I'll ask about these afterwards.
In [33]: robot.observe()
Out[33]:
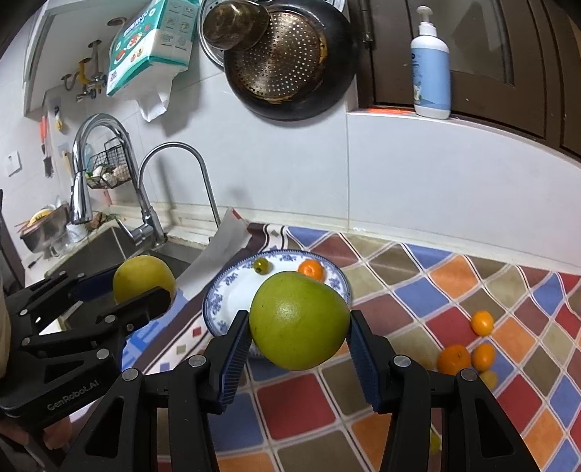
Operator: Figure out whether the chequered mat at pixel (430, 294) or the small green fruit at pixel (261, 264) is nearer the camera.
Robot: chequered mat
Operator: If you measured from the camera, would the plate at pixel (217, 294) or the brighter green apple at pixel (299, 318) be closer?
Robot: brighter green apple
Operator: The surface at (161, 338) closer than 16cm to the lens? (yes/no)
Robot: No
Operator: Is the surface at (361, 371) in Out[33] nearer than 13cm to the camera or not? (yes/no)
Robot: Yes
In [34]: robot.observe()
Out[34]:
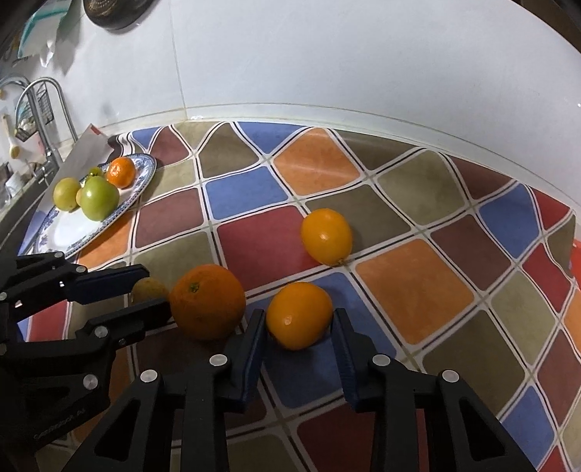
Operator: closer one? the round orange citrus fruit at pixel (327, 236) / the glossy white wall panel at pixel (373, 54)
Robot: round orange citrus fruit
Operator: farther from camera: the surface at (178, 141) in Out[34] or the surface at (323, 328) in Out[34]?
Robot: surface at (178, 141) in Out[34]
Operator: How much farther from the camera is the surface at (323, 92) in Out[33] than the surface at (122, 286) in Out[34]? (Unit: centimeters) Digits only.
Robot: 17.0
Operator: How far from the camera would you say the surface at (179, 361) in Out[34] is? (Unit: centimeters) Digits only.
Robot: 11.2
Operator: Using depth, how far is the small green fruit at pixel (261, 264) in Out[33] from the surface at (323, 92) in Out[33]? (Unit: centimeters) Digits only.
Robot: 28.6
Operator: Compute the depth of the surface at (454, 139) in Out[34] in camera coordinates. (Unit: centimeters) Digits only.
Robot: 18.5
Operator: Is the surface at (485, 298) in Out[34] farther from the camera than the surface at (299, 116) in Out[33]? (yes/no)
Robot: No
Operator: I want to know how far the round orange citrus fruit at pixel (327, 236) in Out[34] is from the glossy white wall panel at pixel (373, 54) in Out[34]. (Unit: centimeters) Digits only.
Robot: 18.1
